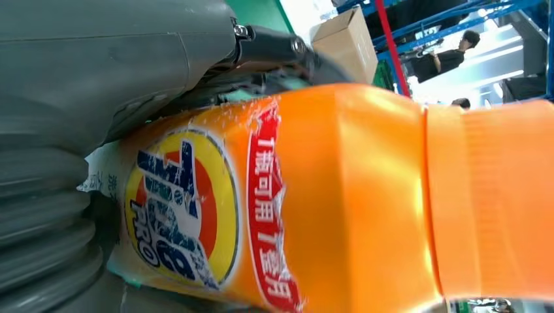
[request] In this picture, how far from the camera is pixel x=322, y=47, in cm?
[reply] Around 84.6 cm.
